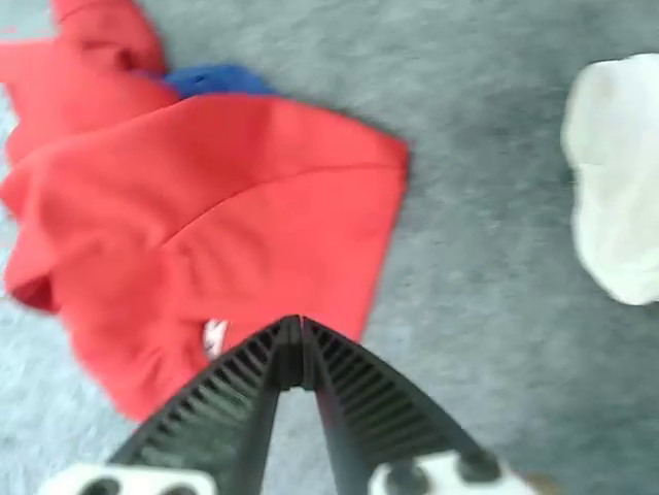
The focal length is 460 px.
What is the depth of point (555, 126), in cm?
23.5
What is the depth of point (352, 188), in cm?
23.7
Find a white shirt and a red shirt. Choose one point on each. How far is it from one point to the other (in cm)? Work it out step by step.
White shirt: at (619, 196), depth: about 23.2 cm
Red shirt: at (206, 216), depth: about 21.7 cm
Offset in the image plane: about 20.2 cm
Depth offset = 23.2 - 21.7 = 1.5 cm
Total distance = sqrt(offset in the image plane^2 + depth offset^2) = sqrt(20.2^2 + 1.5^2) = 20.3 cm
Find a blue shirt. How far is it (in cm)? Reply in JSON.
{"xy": [215, 80], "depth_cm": 25.7}
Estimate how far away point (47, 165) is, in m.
0.190
